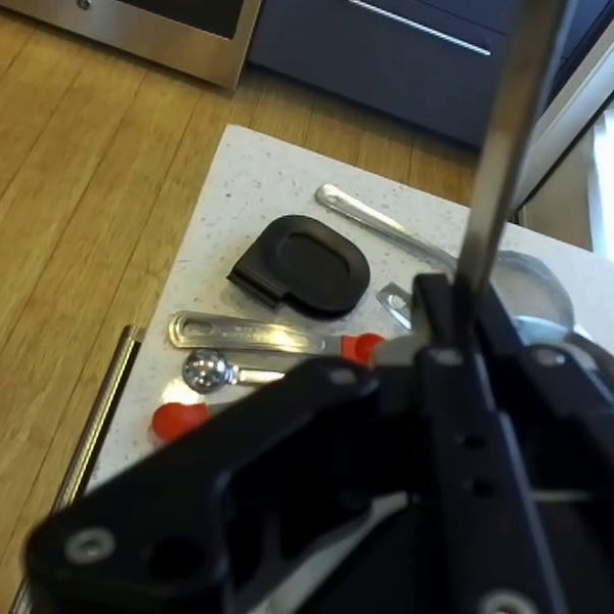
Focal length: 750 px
How far are the handle at (526, 71) and the black lid at (310, 266) from each other? [centimeters] Reply in plain English. -> I'd say 28.5 centimeters.
Determine whether the black lid at (310, 266) is wider than 3 centimeters. -> yes
Camera distance of the handle at (526, 71)? [centimeters] Reply in plain English. -> I'd estimate 11.9 centimeters.
